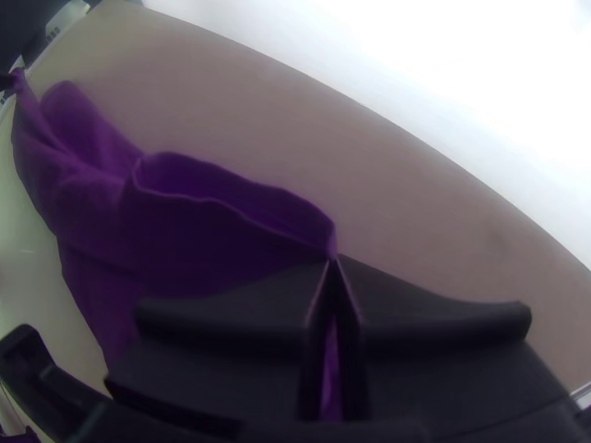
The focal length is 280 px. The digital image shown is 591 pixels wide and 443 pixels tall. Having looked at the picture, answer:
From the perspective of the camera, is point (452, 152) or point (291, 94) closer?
point (291, 94)

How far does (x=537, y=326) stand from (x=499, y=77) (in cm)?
31.7

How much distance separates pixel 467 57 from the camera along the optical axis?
0.913 ft

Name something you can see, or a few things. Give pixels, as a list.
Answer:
- t-shirt (186,222)

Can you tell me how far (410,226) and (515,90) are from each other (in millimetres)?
275

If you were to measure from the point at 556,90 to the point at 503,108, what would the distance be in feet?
0.296

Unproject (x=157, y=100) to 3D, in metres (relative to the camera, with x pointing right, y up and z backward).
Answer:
(-0.166, 0.133, -0.278)

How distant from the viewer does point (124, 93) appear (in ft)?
0.952

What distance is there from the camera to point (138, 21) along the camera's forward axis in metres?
0.336

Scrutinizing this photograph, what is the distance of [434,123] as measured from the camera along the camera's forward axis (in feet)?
1.102

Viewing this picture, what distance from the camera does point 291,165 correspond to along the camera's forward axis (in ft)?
0.785

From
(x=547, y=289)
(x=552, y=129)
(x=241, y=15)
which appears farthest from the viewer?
(x=241, y=15)

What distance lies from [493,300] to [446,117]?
257 millimetres

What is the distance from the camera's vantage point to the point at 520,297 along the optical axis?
0.612ft

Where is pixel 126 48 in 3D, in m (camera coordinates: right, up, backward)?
(-0.275, 0.251, -0.318)

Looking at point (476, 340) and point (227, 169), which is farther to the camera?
point (227, 169)

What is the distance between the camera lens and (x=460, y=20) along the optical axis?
0.255m

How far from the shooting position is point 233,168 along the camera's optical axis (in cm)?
24.4
